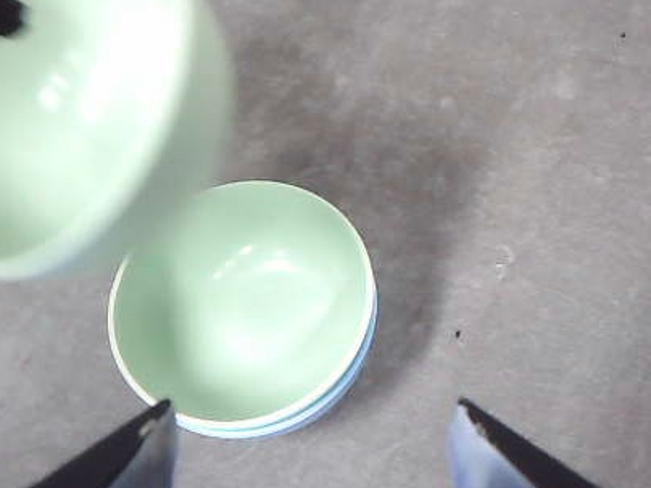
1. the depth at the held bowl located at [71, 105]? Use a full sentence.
Seen from the camera, the held bowl located at [71, 105] lies at a depth of 33.9cm.
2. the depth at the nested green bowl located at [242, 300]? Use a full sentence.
Seen from the camera, the nested green bowl located at [242, 300] lies at a depth of 42.5cm.
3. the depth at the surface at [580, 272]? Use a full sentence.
Seen from the camera, the surface at [580, 272] lies at a depth of 40.5cm.
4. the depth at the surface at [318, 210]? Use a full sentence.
Seen from the camera, the surface at [318, 210] lies at a depth of 39.1cm.
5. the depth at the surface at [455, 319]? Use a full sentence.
Seen from the camera, the surface at [455, 319] lies at a depth of 40.7cm.
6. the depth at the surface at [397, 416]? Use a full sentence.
Seen from the camera, the surface at [397, 416] lies at a depth of 38.6cm.
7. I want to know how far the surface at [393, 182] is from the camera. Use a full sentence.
The estimated depth of the surface at [393, 182] from the camera is 46.1cm.
